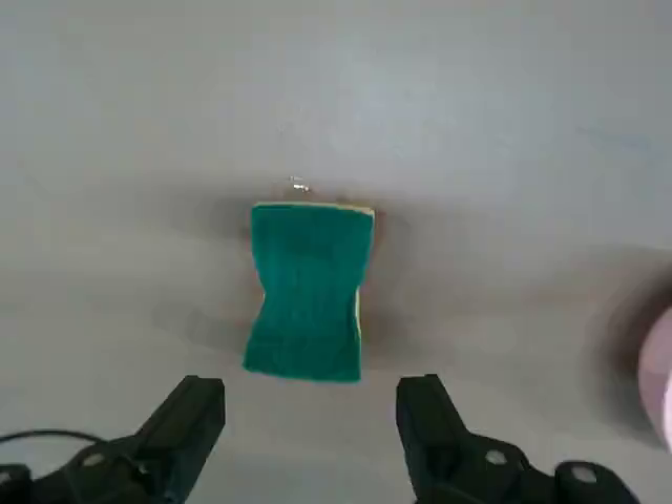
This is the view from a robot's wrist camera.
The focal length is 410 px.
* **depth reading for the sponge at (307,291) (millimeters):** 235
* **the spot at pixel (212,129) or the spot at pixel (382,401) in front:** spot at pixel (212,129)
* **the spot at pixel (308,434) or the spot at pixel (348,365) nearer camera:** spot at pixel (348,365)
* **range to the spot at pixel (142,185) (millimeters):** 250
* **dist the sponge at (307,291) to the spot at pixel (348,365) (millimeters):** 49
* **the spot at pixel (24,206) distance from lens (millimeters):** 256
* **sensor-to-spot at pixel (244,386) distance (millimeters):** 279
